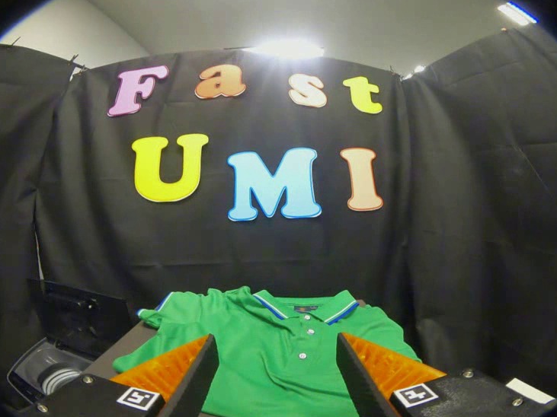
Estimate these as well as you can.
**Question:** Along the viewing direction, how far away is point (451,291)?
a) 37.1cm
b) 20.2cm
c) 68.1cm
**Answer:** c

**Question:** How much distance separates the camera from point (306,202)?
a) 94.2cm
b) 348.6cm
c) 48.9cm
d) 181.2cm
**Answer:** a

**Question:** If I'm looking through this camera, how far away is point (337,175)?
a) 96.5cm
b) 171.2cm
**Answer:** a

